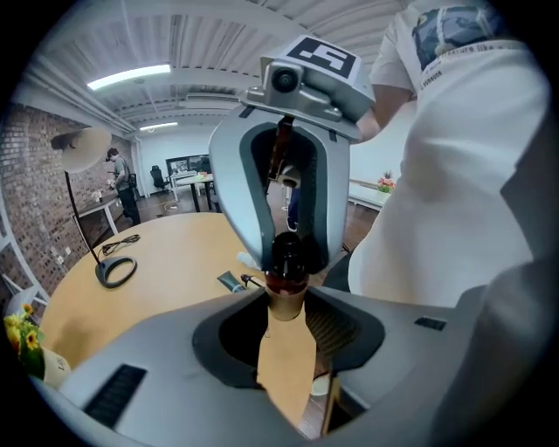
The photo places the surface at column 194, row 236 at a depth of 0.482 m.
In this image, the depth of the surface at column 270, row 238 is roughly 0.079 m.
Comparing how far the surface at column 330, row 255 and the surface at column 173, row 289 are from the camera, the farther is the surface at column 173, row 289.
Of the surface at column 230, row 147 and the surface at column 231, row 289, the one with the larger depth is the surface at column 231, row 289.
Looking through the camera, the surface at column 173, row 162 is about 3.974 m away.
Measured in 3D, the distance from the surface at column 270, row 238 to the surface at column 173, row 289 is 0.364 m.
Measured point to point, the surface at column 230, row 147 and the surface at column 194, row 236 are 0.528 m apart.
